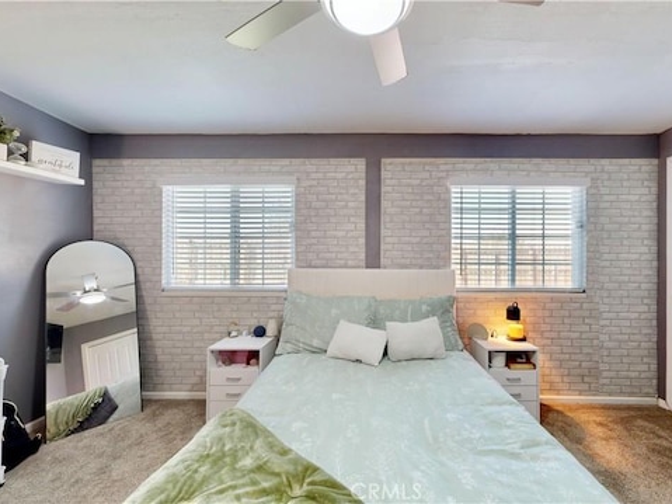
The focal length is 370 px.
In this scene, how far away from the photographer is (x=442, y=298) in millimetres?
3027

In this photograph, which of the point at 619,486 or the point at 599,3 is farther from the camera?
the point at 619,486

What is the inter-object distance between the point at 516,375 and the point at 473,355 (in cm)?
43

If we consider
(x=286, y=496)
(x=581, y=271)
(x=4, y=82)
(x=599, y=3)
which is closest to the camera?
(x=286, y=496)

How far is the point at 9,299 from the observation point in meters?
2.93

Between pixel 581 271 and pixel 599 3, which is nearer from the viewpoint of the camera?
pixel 599 3

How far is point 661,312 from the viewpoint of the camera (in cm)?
309

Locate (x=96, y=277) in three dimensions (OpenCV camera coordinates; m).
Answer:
(-2.05, 0.22, 3.43)

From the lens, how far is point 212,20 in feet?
6.08

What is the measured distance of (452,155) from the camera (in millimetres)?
3377

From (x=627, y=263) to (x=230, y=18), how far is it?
3.70 meters

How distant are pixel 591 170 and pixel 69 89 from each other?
13.9 ft

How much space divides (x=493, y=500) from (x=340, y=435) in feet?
2.23

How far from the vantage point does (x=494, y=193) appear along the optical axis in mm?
3410

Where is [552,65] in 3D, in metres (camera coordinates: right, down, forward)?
(1.29, -1.11, 2.08)

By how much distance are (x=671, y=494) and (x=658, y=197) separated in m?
2.47

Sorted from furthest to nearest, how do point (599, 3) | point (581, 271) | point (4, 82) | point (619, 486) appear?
point (581, 271) > point (4, 82) > point (619, 486) > point (599, 3)

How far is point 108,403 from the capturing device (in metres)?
3.24

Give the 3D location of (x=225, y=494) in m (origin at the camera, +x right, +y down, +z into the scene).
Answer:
(-0.34, 0.76, 1.20)

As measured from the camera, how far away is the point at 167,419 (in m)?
3.24

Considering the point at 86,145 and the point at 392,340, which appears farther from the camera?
the point at 86,145

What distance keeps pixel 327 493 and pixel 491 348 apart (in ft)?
6.89

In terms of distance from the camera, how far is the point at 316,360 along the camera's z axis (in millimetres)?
2730
